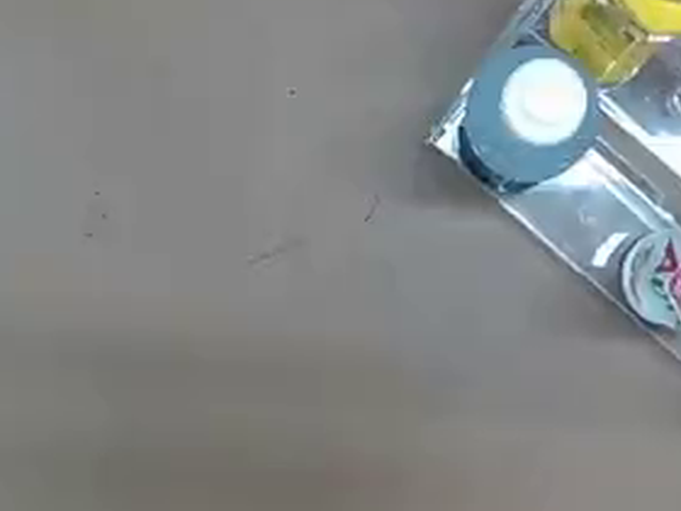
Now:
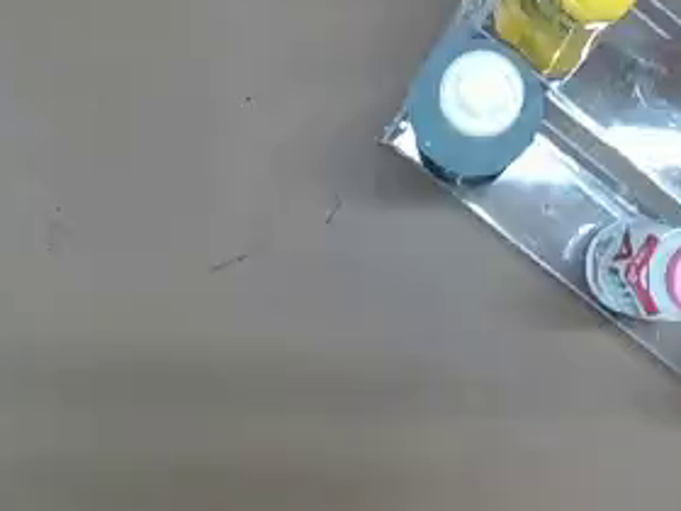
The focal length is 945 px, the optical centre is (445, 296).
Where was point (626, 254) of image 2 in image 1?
[670, 266]
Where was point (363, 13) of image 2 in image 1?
[412, 12]
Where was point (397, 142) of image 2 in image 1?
[440, 143]
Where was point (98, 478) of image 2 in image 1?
[125, 466]
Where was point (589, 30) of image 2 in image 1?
[654, 42]
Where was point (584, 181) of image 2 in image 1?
[621, 188]
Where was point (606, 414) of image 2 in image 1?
[636, 425]
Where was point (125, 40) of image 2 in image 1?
[171, 28]
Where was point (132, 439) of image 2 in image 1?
[160, 428]
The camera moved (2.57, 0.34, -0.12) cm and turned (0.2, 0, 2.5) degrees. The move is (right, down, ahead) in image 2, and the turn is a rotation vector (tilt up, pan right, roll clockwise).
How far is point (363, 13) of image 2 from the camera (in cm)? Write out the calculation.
Same point in image 1: (412, 12)
Lens distortion: small
With the camera's turn undone = (412, 12) rotated by (-0.2, 0, -2.5) degrees = (400, 17)
Parallax in x = 400 − 363 = 37 px
Pixels from centre = 400 − 445 = -45 px
Depth = (focal length × move right − pixels from centre × move ahead) ÷ parallax = (945 × 2.57 − (-45) × (-0.12)) ÷ 37 = (2428.65 − 5.4) ÷ 37 = 2423.25 ÷ 37 = 65.5 cm
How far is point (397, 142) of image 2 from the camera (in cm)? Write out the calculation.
Same point in image 1: (440, 143)
Lens distortion: small
With the camera's turn undone = (440, 143) rotated by (-0.2, 0, -2.5) degrees = (433, 147)
Parallax in x = 433 − 397 = 36 px
Pixels from centre = 433 − 445 = -12 px
Depth = (focal length × move right − pixels from centre × move ahead) ÷ parallax = (945 × 2.57 − (-12) × (-0.12)) ÷ 36 = (2428.65 − 1.44) ÷ 36 = 2427.21 ÷ 36 = 67.4 cm
